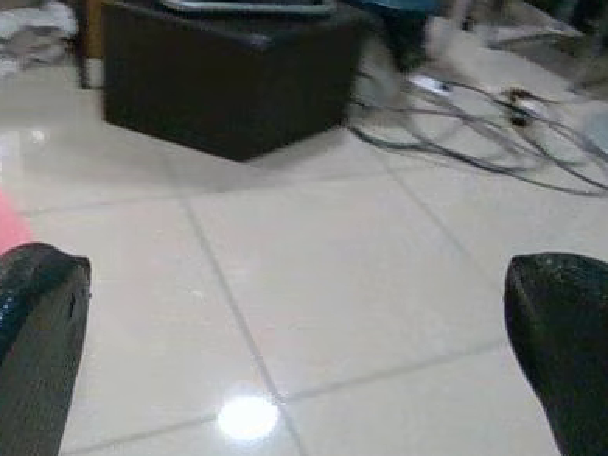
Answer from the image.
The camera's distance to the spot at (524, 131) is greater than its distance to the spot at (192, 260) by 57 centimeters.
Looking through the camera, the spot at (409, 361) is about 105 centimeters away.
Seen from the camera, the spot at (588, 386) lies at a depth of 8 centimeters.
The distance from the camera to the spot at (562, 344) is 9 centimeters.
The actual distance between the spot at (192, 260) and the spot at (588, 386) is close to 106 centimeters.
